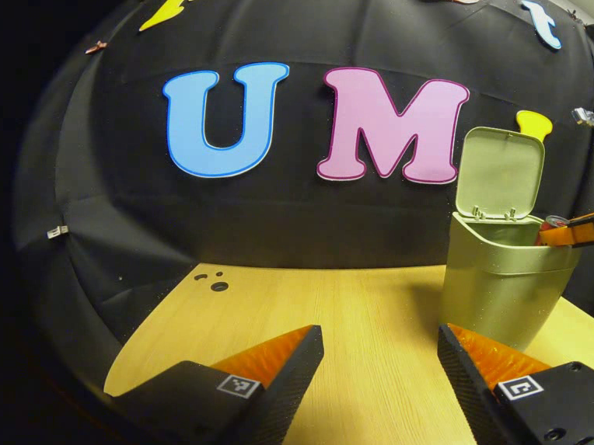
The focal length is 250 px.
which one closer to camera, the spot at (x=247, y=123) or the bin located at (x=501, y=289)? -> bin located at (x=501, y=289)
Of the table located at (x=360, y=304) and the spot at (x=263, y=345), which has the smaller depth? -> spot at (x=263, y=345)
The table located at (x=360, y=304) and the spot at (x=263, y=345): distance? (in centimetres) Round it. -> 49
